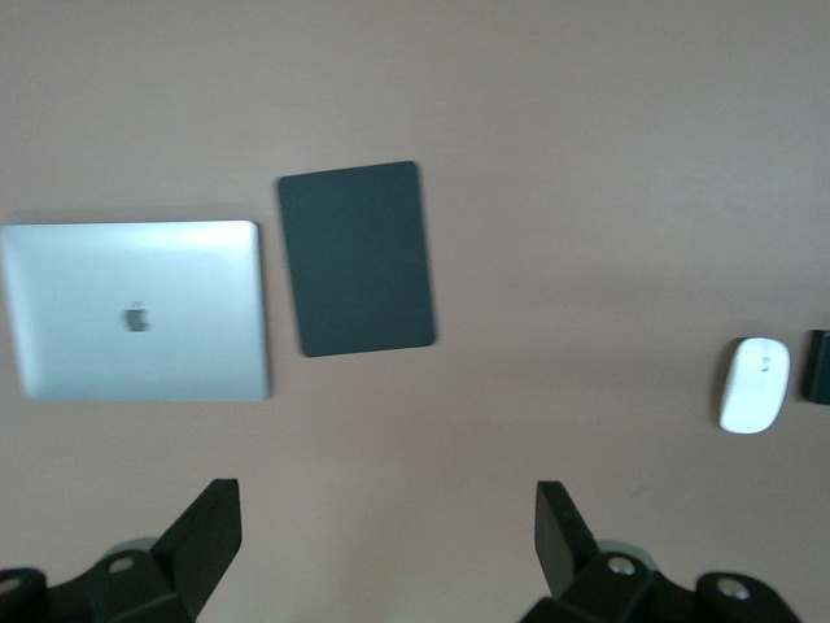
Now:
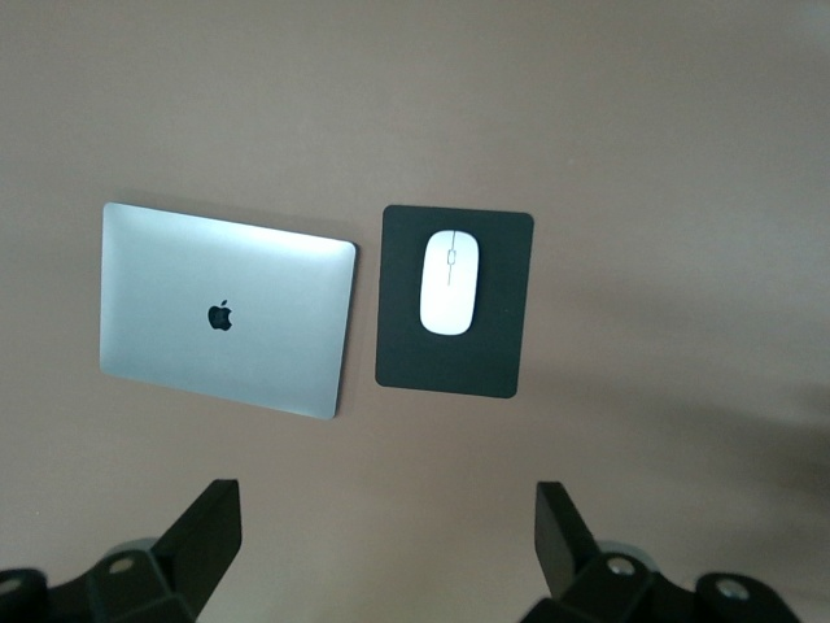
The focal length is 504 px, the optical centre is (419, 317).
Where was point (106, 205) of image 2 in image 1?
[4, 229]
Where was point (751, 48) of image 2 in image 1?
out of view
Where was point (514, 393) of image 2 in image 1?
[433, 340]
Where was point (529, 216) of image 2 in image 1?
[414, 163]
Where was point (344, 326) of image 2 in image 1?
[258, 304]
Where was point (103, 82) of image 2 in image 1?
out of view
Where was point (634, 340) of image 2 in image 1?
[539, 265]
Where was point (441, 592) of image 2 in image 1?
[408, 552]
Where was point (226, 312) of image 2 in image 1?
[140, 313]
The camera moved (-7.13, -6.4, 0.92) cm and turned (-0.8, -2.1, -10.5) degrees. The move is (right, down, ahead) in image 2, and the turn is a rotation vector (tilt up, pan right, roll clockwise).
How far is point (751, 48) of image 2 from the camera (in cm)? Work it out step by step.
In image 1: out of view, so can't triangulate
Depth by eye ≈ 48.8 cm
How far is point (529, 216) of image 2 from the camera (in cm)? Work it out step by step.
In image 1: (414, 163)
Lens distortion: small
With the camera's turn undone = (414, 163) rotated by (0.8, 2.1, 10.5) degrees = (461, 158)
Parallax in x = 461 - 529 = -68 px
Pixels from centre = 461 - 419 = 42 px
Depth = (focal length × move right - pixels from centre × move ahead) / parallax = (504 × (-7.13) - 42 × 0.92) / (-68) = (-3593.52 - 38.64) / (-68) = -3632.16 / (-68) = 53.4 cm
